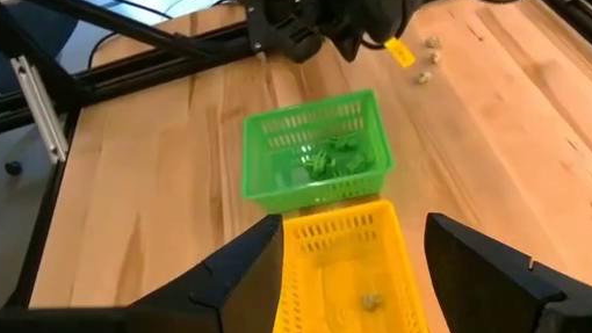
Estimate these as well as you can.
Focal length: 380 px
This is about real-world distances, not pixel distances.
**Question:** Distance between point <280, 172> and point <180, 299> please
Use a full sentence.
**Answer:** A string stretched from point <280, 172> to point <180, 299> would measure 385 millimetres.

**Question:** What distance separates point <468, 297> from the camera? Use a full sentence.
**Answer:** Relative to the camera, point <468, 297> sits at a depth of 78 millimetres.

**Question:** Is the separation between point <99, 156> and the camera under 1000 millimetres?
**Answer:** yes

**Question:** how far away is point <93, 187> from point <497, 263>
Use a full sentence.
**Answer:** A straight line from point <497, 263> to point <93, 187> would be 537 millimetres long.

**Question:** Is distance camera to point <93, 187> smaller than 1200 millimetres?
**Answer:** yes

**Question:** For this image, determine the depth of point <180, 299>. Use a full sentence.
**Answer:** Along the camera's viewing axis, point <180, 299> is 62 millimetres out.

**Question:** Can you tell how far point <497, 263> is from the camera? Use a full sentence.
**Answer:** From the lens, point <497, 263> is about 70 millimetres away.

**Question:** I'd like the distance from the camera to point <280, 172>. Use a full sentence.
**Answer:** The z-distance from the camera to point <280, 172> is 446 millimetres.

